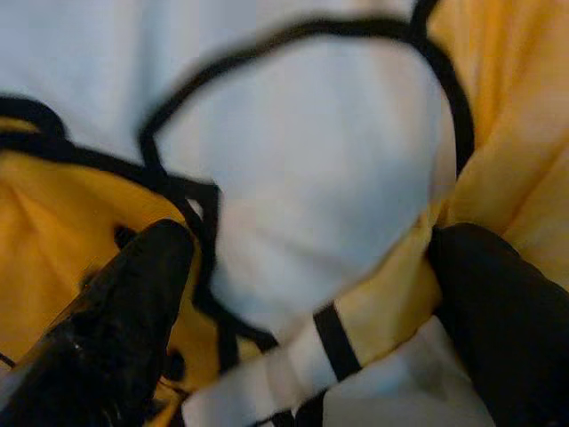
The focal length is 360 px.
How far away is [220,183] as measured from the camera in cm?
9.6

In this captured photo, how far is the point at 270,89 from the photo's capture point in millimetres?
86

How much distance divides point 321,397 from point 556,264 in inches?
2.72

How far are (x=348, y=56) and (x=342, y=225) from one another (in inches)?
1.61

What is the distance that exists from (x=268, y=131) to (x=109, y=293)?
5.0 cm

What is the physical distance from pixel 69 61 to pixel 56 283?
0.213 ft

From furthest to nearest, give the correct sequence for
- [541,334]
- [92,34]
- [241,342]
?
[241,342], [92,34], [541,334]

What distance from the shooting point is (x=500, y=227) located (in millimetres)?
91

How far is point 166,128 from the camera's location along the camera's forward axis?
0.093 meters

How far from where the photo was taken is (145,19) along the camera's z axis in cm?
8.4

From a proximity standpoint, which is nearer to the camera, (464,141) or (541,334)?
(541,334)

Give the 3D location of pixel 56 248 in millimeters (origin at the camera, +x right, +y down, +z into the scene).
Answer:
(-67, 11, 105)

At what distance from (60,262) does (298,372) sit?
0.078 m

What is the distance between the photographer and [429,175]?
0.292 ft

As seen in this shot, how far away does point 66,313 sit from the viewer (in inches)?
2.47

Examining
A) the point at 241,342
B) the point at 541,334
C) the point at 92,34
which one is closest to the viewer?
the point at 541,334

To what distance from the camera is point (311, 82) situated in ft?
0.277

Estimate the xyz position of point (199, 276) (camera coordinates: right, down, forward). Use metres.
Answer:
(-0.025, 0.019, 0.107)

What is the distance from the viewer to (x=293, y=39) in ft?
0.271

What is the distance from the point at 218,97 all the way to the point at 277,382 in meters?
0.081

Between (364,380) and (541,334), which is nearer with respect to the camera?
(541,334)

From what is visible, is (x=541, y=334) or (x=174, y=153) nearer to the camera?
(x=541, y=334)

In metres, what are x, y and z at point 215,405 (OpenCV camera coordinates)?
(-0.020, 0.058, 0.107)
